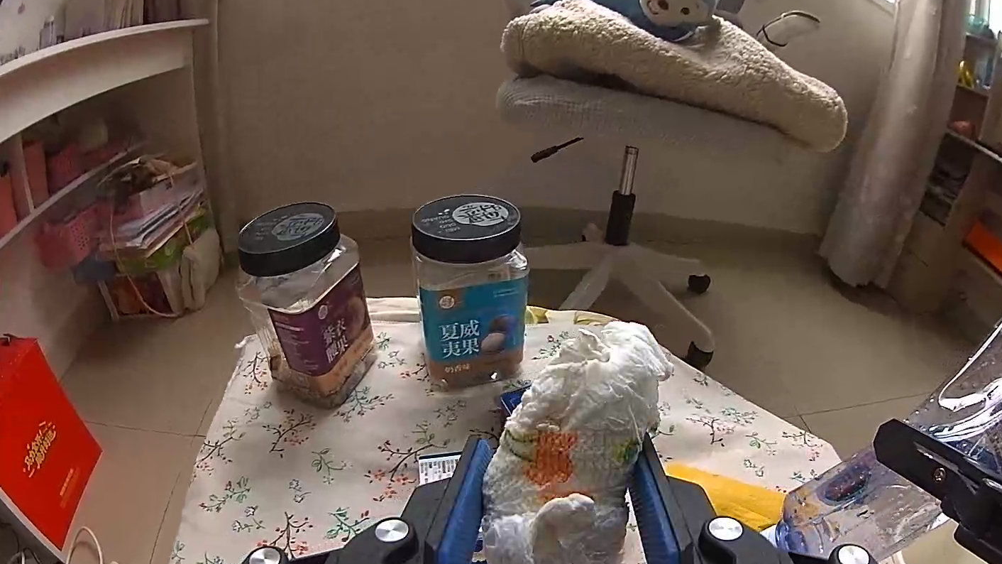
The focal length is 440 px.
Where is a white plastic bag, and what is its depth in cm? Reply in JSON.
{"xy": [558, 477], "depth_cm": 10.3}
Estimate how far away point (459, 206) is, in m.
0.364
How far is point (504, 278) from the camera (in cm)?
35.1
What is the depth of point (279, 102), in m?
0.870
